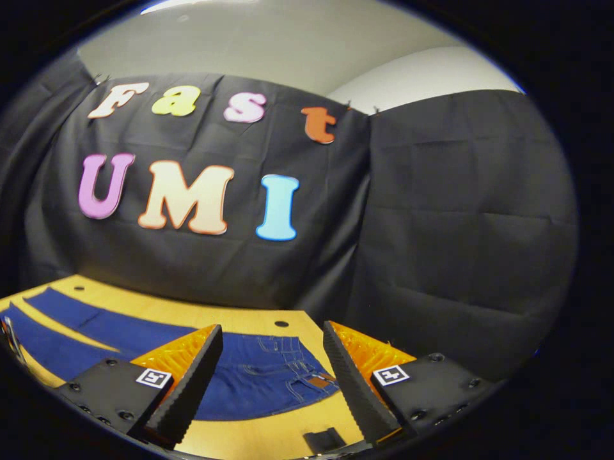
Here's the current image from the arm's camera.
Guess how far the point at (x=212, y=196) is from the lens.
(A) 34.0 cm
(B) 70.5 cm
(C) 146.0 cm
(D) 16.4 cm
=> B
Compared to the point at (x=109, y=188), how much farther from the lens is the point at (x=232, y=86)?
(A) 69.4 cm
(B) 47.5 cm
(C) 32.5 cm
(D) 22.3 cm
=> D
What's the z-distance of the waist located at (x=301, y=367) from the camera?
(A) 41.6 cm
(B) 83.3 cm
(C) 20.7 cm
=> A
Find the distance between the point at (x=174, y=101) and the camera.
(A) 116.4 cm
(B) 58.2 cm
(C) 232.8 cm
=> B
Check the photo: how much farther is the point at (x=367, y=169) than the point at (x=414, y=291)?
(A) 8.5 cm
(B) 12.5 cm
(C) 18.4 cm
(D) 27.0 cm
=> D
Compute the depth of the point at (x=148, y=202) in camera coordinates.
(A) 59.3 cm
(B) 93.0 cm
=> A
